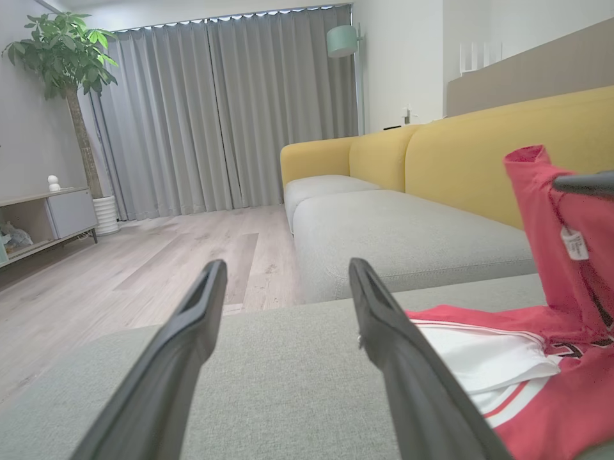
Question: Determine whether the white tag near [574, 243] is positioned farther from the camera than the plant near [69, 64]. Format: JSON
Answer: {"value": false}

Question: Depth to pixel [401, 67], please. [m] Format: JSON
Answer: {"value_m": 2.28}

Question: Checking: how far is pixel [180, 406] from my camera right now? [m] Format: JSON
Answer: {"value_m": 0.06}

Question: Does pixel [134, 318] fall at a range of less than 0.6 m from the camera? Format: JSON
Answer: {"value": false}

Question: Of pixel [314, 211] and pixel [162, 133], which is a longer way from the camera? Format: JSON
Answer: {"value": "pixel [162, 133]"}

